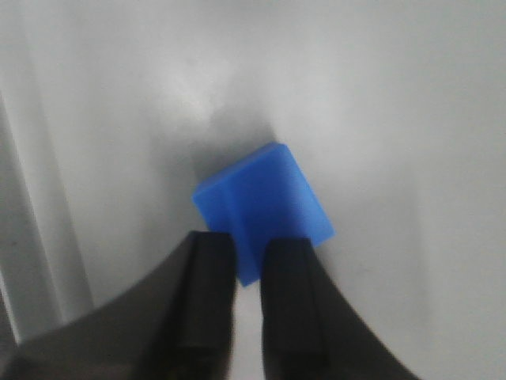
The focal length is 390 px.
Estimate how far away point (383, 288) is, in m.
0.18
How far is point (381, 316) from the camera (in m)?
0.17
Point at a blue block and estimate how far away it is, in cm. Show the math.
Pixel: (261, 199)
Edge pixels: (227, 232), (308, 185)
Apparent span = sqrt((308 - 227)^2 + (232 - 185)^2) = 94 px
Actual span: about 2.9 cm
Distance from the camera = focal length * actual span / apparent span = 390 * 2.9 / 94 = 12.0 cm
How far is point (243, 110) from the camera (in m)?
0.16
